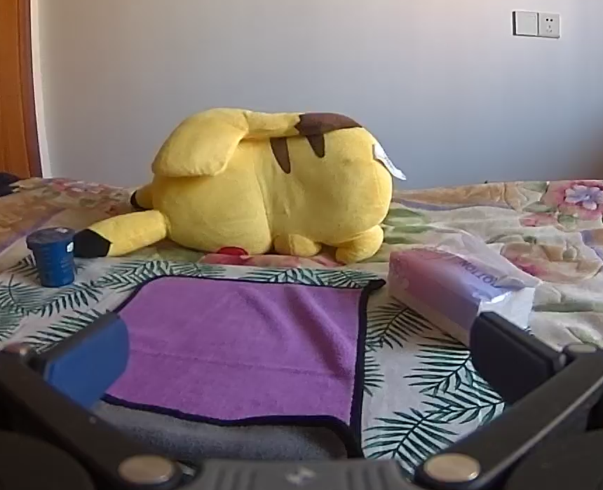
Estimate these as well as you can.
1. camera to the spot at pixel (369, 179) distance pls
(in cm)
76 cm.
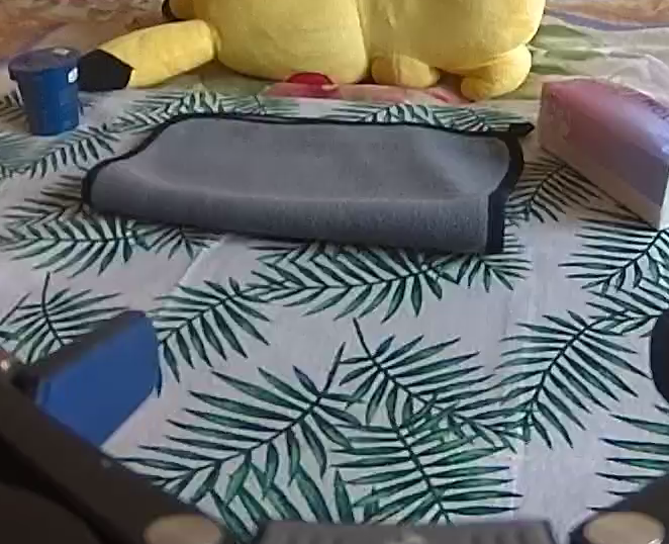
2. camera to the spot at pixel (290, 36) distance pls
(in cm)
74 cm.
